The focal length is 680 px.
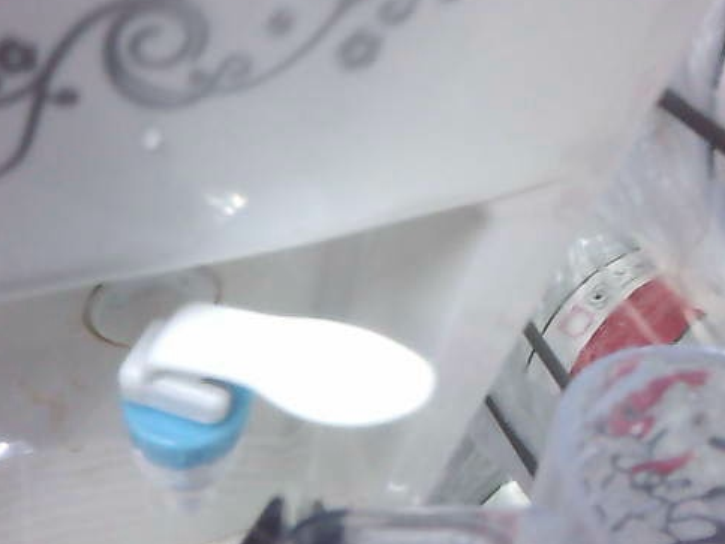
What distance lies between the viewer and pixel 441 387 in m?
0.184

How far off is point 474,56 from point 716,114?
290 millimetres

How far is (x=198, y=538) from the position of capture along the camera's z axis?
0.292 meters

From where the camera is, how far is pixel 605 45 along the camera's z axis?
0.111 metres

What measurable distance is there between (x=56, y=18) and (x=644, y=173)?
36.1 cm

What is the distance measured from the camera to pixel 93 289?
0.527ft

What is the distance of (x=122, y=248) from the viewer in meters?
0.099

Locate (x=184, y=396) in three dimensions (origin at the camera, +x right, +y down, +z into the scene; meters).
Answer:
(-0.032, 0.022, 0.122)

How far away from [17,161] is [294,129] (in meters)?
0.036

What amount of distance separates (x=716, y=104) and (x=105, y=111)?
0.335 m

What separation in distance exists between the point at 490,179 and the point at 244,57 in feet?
0.182

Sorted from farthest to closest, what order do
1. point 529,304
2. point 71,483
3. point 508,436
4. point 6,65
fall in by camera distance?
point 508,436
point 71,483
point 529,304
point 6,65

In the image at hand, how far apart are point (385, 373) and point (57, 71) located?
0.215 ft

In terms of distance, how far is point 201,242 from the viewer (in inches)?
4.12

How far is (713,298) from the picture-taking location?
42.4 cm

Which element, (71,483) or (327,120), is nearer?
(327,120)

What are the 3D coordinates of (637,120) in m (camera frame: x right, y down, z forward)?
(0.053, -0.029, 0.132)

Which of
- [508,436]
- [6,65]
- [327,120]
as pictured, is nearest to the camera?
[6,65]

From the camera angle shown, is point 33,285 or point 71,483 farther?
point 71,483

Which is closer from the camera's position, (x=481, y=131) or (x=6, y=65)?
(x=6, y=65)

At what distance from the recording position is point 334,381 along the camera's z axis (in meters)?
0.111

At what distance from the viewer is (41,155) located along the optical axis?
8.3 cm

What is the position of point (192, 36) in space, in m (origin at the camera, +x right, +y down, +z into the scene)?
(-0.020, -0.028, 0.080)
